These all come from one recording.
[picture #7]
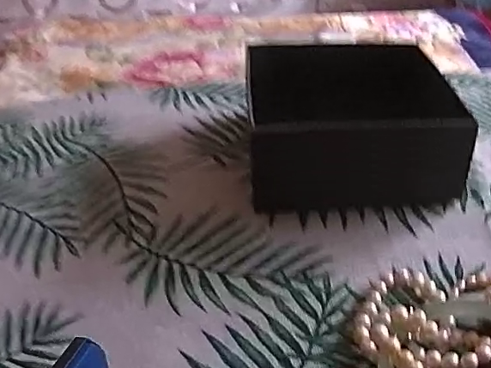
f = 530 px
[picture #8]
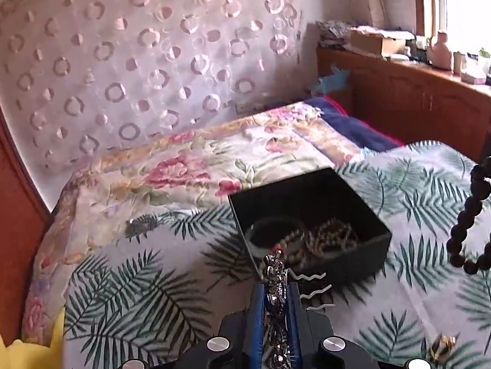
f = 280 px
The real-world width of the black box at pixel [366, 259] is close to thirteen centimetres.
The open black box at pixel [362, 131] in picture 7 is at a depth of twenty-eight centimetres.
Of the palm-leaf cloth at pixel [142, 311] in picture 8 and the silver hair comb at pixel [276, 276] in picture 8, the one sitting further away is the palm-leaf cloth.
